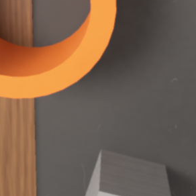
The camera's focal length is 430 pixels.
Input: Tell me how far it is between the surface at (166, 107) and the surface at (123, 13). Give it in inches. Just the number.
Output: 2.8
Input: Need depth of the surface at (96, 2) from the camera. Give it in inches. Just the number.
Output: 8.2
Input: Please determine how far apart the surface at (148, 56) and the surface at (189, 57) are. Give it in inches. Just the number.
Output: 1.0
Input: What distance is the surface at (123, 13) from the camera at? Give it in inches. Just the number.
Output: 10.2
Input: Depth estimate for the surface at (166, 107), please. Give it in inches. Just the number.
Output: 11.2
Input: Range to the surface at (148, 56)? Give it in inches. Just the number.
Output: 10.7
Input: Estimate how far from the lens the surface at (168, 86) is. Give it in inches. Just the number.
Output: 11.0
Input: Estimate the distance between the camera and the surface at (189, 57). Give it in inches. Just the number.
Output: 10.6
